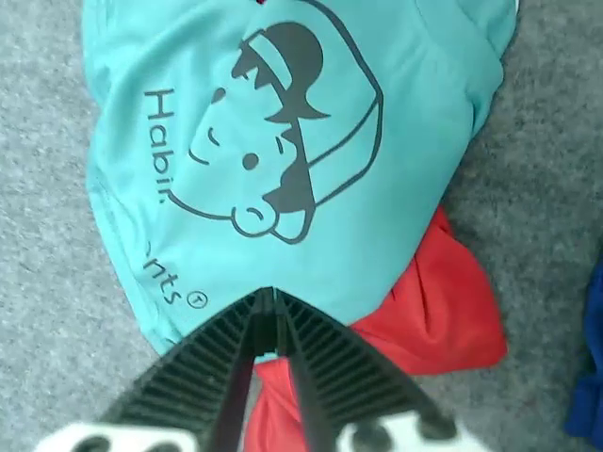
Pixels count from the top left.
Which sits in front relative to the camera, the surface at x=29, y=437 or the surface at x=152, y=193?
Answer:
the surface at x=152, y=193
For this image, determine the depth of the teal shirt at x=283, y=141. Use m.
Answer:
0.227 metres
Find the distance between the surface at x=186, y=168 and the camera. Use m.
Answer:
0.233 metres
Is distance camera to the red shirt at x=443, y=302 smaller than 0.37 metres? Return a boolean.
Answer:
true
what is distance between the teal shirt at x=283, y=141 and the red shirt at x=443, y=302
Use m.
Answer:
0.121 metres
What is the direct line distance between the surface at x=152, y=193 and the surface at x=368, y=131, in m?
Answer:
0.127 metres
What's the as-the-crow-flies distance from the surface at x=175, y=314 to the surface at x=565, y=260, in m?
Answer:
0.233 metres
